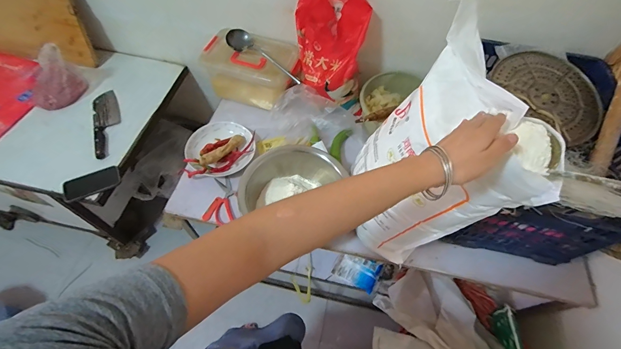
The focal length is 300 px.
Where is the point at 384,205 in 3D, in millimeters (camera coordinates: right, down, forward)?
(87, 36, 353)

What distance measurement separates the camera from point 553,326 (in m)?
0.861

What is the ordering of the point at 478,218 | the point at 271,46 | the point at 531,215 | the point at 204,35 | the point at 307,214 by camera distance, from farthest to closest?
the point at 204,35
the point at 271,46
the point at 531,215
the point at 478,218
the point at 307,214

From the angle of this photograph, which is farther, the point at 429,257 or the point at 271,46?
the point at 271,46

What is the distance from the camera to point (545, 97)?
0.751 metres

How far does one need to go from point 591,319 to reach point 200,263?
3.245 ft

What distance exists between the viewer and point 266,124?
96.4 cm

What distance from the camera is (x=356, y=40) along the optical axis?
2.888 feet

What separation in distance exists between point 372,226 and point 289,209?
0.437 m

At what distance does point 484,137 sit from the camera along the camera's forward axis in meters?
0.353

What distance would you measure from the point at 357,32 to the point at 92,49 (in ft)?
3.371

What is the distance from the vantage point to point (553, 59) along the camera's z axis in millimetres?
789

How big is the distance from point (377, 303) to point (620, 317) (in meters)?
0.614

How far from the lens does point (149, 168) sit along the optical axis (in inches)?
50.41

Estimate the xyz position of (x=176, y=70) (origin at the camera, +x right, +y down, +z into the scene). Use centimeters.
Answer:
(-52.5, -40.8, 118.7)

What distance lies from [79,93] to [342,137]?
0.970 meters

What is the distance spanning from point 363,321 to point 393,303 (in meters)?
0.453

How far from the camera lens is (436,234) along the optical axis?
2.008 feet

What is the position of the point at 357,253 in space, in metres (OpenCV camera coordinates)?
(0.121, 0.202, 0.776)

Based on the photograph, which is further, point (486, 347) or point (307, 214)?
point (486, 347)

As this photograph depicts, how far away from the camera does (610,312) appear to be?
73.2cm

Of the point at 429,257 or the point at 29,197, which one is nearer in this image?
the point at 429,257

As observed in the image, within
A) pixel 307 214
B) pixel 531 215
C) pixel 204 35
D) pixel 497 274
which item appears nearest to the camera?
pixel 307 214
